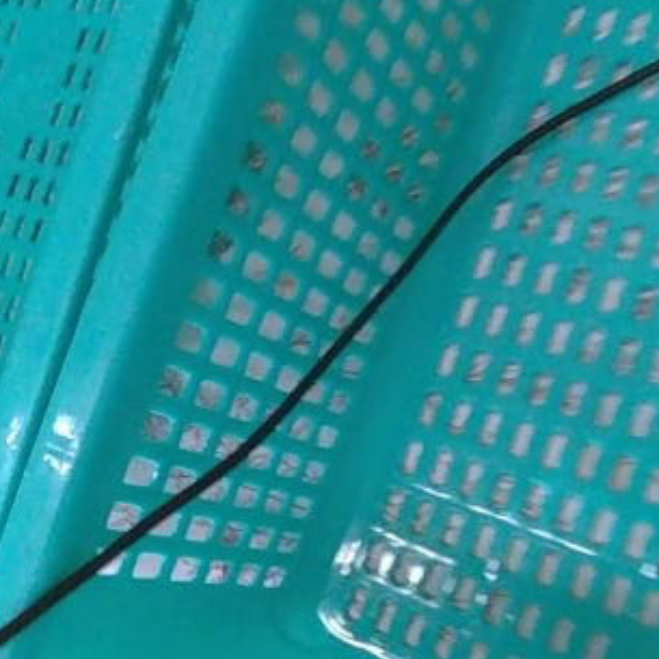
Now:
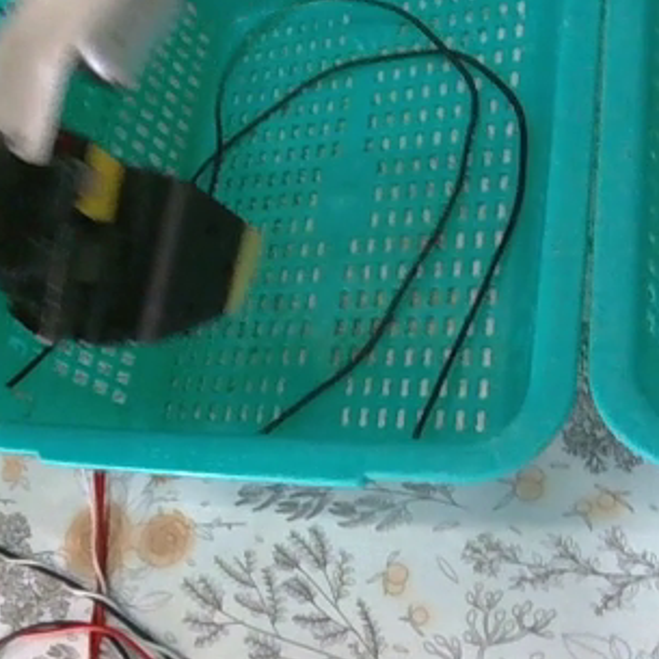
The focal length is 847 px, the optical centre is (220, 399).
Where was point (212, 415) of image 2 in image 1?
[443, 653]
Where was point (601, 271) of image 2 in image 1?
out of view
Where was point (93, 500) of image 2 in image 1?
out of view
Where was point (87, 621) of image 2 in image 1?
out of view
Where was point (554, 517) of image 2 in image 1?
out of view
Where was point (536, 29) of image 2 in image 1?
out of view
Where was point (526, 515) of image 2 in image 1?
out of view
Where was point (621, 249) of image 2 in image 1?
out of view
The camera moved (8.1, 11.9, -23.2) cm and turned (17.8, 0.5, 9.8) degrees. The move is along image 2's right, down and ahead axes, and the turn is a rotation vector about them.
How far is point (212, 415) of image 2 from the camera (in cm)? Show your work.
Same point in image 1: (443, 653)
Lens distortion: small
Without the rotation = (443, 653) rotated by (-17.8, -0.5, -9.8) degrees = (539, 927)
Shift in y = 927 − 415 = 512 px
Pixels from centre = 927 − 399 = 528 px
Depth = (focal length × move down − pixels from centre × move ahead) ÷ shift = (847 × 11.9 − 528 × (-23.2)) ÷ 512 = (10079.3 − (-12249.6)) ÷ 512 = 22328.9 ÷ 512 = 43.6 cm
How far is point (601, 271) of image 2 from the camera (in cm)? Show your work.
Same point in image 1: out of view, so can't triangulate
Depth ≈ 26.3 cm
